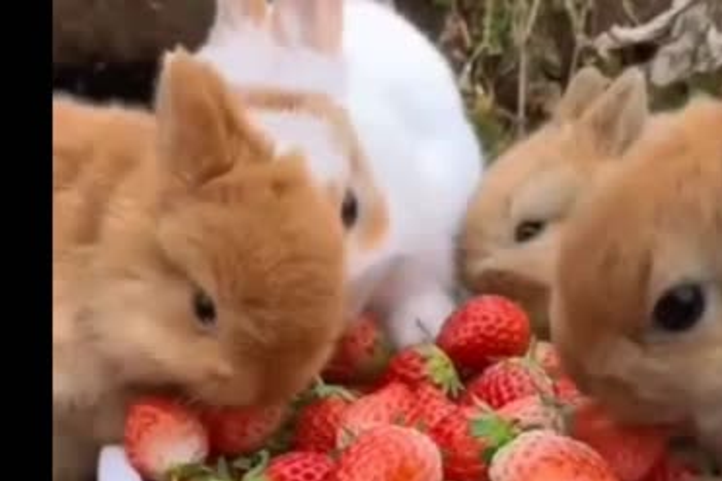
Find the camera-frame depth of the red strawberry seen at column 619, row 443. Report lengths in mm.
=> 726
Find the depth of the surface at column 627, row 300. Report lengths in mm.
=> 685
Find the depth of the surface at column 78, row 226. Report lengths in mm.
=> 757
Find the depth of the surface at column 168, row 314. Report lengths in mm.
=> 730
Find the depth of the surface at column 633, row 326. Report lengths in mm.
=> 688
